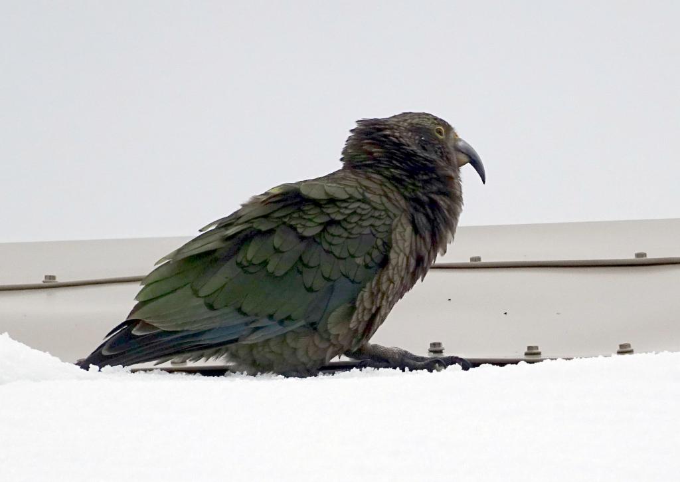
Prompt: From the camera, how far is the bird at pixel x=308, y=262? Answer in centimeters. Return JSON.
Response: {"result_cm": 112}

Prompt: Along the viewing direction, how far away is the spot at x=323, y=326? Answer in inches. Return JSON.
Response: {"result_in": 44}

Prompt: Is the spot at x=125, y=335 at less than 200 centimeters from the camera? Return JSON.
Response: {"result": true}

